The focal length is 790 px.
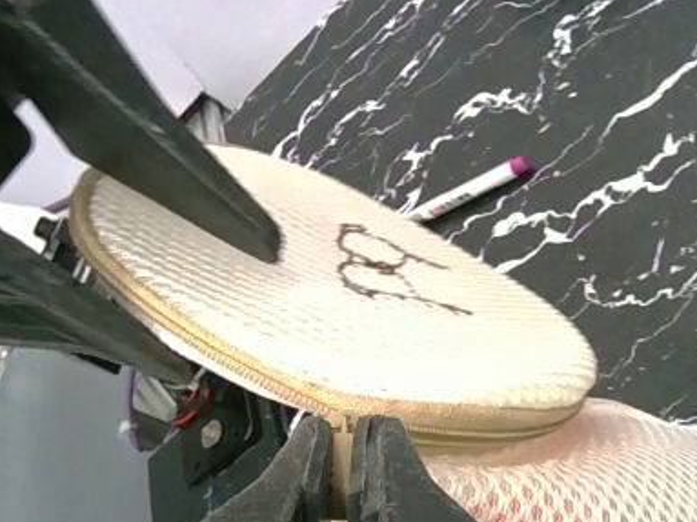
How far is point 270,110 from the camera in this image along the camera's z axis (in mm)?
712

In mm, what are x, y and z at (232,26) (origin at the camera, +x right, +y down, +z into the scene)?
(-107, -216, 763)

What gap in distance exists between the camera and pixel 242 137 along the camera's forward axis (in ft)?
2.365

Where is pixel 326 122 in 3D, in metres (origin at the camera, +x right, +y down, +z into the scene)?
(-0.016, -0.107, 0.631)

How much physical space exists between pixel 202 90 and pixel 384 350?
672mm

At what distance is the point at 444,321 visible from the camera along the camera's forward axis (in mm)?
196

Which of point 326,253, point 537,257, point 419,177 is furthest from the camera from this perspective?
point 419,177

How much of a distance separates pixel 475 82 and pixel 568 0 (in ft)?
0.245

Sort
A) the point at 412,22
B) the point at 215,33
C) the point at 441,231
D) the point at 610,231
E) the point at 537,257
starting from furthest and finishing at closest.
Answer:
the point at 215,33 → the point at 412,22 → the point at 441,231 → the point at 537,257 → the point at 610,231

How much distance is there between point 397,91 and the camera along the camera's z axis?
58.4cm

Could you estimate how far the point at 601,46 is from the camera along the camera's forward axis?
1.507 ft

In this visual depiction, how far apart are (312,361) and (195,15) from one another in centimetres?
65.1

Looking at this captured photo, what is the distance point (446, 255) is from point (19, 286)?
121 mm

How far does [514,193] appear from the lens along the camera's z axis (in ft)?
1.483

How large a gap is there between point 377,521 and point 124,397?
0.598 meters

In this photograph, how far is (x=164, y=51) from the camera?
0.768 metres

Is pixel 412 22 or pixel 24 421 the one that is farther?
pixel 24 421

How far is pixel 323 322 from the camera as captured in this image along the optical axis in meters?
0.175

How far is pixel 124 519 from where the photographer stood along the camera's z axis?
0.571 m

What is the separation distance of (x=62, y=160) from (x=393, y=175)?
0.421 meters

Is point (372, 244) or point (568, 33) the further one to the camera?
point (568, 33)

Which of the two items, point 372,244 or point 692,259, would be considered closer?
point 372,244

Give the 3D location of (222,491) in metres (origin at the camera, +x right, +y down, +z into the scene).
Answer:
(-0.082, 0.151, 0.509)
